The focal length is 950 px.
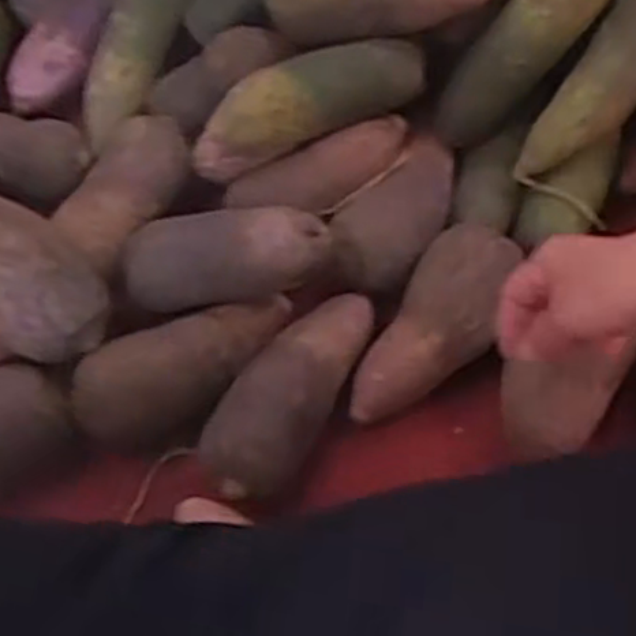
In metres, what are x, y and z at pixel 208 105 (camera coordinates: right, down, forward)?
(-0.090, -0.173, 0.783)

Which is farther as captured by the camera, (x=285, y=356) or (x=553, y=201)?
(x=553, y=201)

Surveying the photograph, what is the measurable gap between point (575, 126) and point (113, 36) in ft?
1.276

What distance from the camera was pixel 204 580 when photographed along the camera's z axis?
389mm

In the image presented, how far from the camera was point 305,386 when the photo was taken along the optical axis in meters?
0.667

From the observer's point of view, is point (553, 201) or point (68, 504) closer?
point (68, 504)

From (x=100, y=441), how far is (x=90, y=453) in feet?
0.043

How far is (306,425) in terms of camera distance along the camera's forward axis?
2.158 ft

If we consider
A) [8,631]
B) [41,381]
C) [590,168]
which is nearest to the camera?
[8,631]

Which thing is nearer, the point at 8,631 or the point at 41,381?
the point at 8,631

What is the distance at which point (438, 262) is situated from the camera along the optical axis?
70.5 cm

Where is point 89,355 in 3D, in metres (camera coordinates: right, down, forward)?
(-0.166, 0.027, 0.678)

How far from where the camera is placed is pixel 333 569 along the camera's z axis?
384mm

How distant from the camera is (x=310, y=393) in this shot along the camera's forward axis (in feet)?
2.191

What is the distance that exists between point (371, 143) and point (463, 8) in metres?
0.120

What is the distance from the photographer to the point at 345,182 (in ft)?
2.528

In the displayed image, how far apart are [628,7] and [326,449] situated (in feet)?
1.303

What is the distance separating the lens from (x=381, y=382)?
70.5cm

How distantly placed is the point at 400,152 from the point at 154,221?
20.7cm

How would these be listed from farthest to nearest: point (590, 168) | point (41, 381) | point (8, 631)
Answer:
point (590, 168), point (41, 381), point (8, 631)

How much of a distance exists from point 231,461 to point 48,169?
317 millimetres

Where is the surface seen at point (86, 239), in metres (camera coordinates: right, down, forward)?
(-0.181, -0.061, 0.739)

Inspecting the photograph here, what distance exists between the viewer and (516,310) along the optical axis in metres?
0.585
